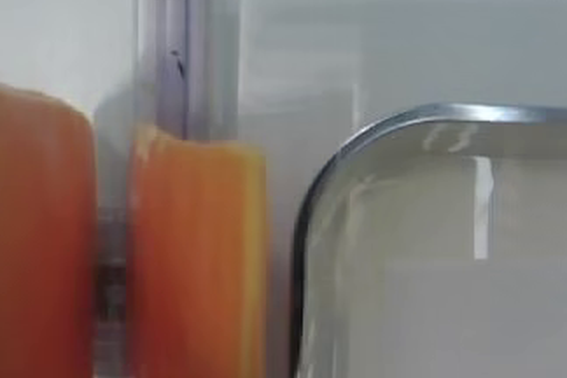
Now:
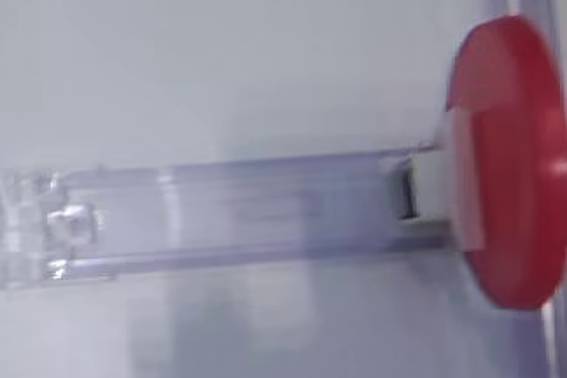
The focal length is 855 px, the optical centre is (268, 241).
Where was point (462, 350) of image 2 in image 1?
out of view
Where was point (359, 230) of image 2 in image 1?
out of view
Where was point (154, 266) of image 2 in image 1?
out of view
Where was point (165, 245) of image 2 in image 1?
out of view
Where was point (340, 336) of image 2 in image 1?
out of view
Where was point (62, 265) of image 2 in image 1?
out of view
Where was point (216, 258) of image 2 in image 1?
out of view
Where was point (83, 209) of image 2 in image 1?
out of view
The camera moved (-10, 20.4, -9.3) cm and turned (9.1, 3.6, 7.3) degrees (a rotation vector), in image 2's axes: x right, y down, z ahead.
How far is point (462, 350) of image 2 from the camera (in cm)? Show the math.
Same point in image 1: out of view, so can't triangulate
Depth ≈ 28.6 cm
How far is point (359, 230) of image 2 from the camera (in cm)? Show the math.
Same point in image 1: out of view, so can't triangulate
Depth ≈ 28.4 cm
